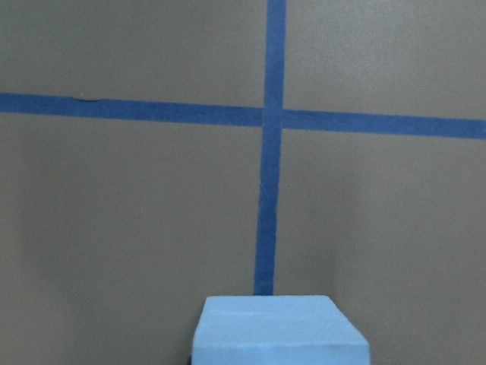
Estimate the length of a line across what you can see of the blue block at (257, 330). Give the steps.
Actual span ≈ 5.9 cm
Opposite edges: (196, 330), (357, 330)
Span in the image = 357 − 196 = 161 px
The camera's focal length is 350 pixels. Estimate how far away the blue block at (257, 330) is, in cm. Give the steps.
Depth = focal length × actual span ÷ span in the image = 350 × 5.9 ÷ 161 = 12.8 cm
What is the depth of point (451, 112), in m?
0.179
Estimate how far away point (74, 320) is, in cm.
17.3
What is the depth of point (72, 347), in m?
0.172
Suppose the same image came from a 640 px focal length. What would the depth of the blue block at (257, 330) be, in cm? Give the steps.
Depth = focal length × actual span ÷ span in the image = 640 × 5.9 ÷ 161 = 23.5 cm
